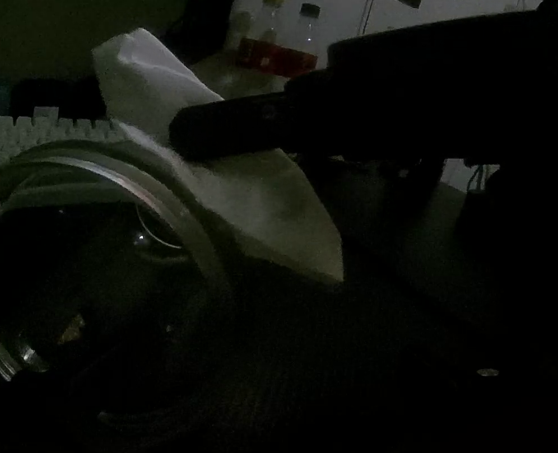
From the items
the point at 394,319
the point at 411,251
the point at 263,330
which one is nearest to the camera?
the point at 263,330

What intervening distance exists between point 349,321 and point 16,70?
50.7cm

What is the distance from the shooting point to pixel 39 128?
32.8cm

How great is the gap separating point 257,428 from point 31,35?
21.12 inches

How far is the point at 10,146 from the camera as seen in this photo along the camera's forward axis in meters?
0.285

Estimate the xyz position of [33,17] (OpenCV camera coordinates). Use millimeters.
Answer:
(-314, -275, 425)

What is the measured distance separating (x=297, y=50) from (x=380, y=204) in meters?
0.284

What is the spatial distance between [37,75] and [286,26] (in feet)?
1.226

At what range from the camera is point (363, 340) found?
22.6 centimetres

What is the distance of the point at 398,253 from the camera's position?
362 mm

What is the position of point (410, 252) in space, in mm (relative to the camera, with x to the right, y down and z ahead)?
(120, 23, 370)

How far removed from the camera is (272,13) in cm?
57.4

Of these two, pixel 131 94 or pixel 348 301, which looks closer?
pixel 131 94

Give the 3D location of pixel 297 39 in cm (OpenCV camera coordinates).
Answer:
(3.0, -29.1, 60.8)

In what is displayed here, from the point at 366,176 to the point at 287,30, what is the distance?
0.257 m

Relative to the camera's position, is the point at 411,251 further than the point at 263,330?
Yes

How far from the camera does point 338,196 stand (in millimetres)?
466

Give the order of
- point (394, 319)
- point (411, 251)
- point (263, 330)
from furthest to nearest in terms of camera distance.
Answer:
point (411, 251)
point (394, 319)
point (263, 330)

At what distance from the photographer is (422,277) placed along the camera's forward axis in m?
0.324

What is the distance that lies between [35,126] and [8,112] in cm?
8.7

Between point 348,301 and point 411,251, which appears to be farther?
point 411,251

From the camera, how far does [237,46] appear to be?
23.91 inches

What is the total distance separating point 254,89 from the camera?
0.658 meters
